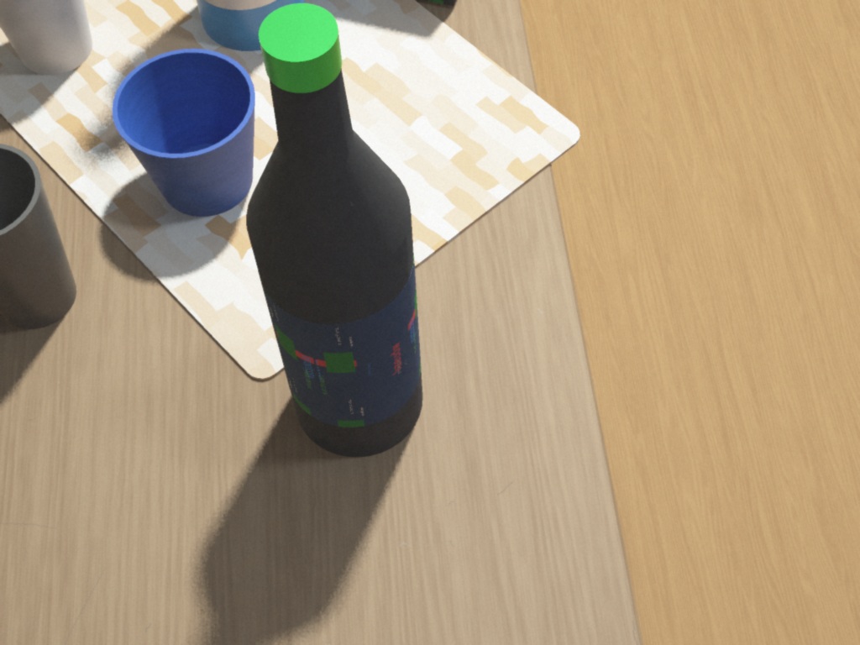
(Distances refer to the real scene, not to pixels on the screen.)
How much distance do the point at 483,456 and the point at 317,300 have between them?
0.617 ft

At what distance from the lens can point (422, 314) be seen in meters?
0.732

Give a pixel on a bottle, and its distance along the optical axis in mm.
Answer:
(333, 250), 514 mm

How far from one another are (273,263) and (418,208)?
0.839ft

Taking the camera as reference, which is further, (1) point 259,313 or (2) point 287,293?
(1) point 259,313

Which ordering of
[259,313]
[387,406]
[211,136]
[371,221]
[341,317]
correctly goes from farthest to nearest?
1. [211,136]
2. [259,313]
3. [387,406]
4. [341,317]
5. [371,221]

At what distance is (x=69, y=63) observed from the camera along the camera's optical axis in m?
0.833

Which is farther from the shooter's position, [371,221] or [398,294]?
[398,294]

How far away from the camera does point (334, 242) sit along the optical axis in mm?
512

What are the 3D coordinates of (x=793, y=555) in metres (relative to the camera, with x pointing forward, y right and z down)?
(1.406, 0.432, 0.277)

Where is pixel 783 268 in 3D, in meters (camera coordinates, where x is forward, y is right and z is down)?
(1.615, 0.483, -0.074)

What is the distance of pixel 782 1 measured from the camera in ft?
6.148

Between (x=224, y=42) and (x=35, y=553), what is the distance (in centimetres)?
38.4

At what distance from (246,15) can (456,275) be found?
0.242m

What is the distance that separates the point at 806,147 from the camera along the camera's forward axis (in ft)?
5.650

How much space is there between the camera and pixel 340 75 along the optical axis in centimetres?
46.1

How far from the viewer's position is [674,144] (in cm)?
173.0

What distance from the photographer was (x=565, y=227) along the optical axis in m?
1.659
